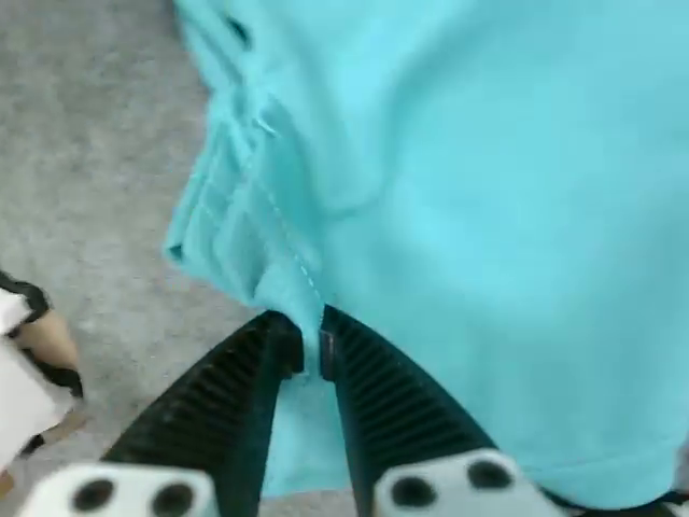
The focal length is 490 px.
Q: 500 mm: is the surface at (60, 363) farther than that from the camera?
A: Nope.
Q: Checking: how far is the surface at (41, 172) from my camera right now in mm?
A: 176
Q: Depth to the surface at (45, 161), please. (Unit: mm)
A: 173
Q: Let me know the depth of the surface at (74, 404). (Unit: mm)
A: 237
Q: Give me the depth of the surface at (581, 131). (Unit: mm)
A: 130
Q: What's the length of the vector from the surface at (45, 161) to the surface at (40, 92) in mm?
A: 25
